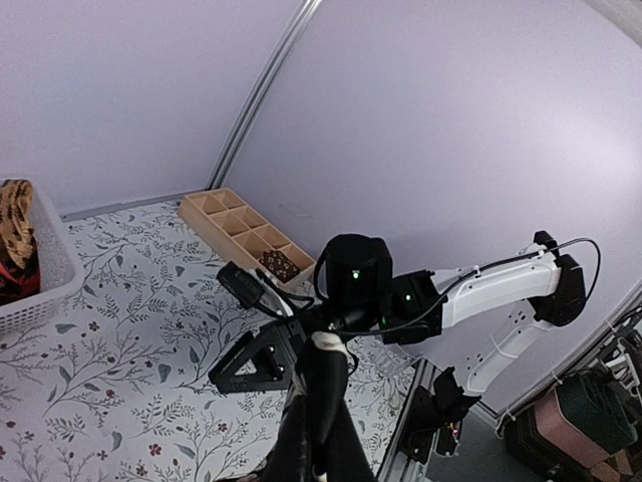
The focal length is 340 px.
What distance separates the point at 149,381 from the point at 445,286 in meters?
0.413

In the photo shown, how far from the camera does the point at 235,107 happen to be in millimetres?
801

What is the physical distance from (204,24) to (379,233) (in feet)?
1.943

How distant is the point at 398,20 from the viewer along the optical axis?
65.9cm

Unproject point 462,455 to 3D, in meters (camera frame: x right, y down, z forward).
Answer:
(0.307, 0.463, 0.578)

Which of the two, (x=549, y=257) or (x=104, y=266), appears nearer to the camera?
(x=549, y=257)

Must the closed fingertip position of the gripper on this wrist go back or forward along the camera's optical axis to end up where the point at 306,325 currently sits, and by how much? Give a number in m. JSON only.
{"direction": "forward", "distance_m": 0.265}

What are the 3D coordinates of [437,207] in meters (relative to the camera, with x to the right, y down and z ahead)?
(0.266, -0.064, 0.725)

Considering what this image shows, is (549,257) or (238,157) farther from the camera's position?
(238,157)

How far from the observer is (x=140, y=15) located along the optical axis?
422 millimetres

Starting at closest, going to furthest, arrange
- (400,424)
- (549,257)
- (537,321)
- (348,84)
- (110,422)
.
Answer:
(110,422), (549,257), (537,321), (400,424), (348,84)

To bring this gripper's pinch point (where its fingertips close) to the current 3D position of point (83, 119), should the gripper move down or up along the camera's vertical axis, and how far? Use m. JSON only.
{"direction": "up", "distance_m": 0.249}

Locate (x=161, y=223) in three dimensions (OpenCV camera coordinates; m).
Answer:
(-0.340, -0.027, 0.690)

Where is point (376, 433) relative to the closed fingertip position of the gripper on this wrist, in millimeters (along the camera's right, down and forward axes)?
(105, 301, 444)

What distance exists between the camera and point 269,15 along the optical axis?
65.7 cm

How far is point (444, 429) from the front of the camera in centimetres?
61.4

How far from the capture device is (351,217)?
2.669ft

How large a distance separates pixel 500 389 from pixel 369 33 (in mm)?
934

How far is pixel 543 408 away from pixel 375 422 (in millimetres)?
477

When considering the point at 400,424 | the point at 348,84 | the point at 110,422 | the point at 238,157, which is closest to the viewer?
the point at 110,422

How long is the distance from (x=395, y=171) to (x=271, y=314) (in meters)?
0.505

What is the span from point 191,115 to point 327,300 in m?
0.541

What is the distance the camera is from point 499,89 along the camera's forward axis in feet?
2.013

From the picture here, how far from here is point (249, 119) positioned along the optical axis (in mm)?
854

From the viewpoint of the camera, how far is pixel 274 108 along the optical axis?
32.80 inches

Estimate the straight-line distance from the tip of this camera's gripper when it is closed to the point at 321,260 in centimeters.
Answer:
30.5

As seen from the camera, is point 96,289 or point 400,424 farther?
point 400,424
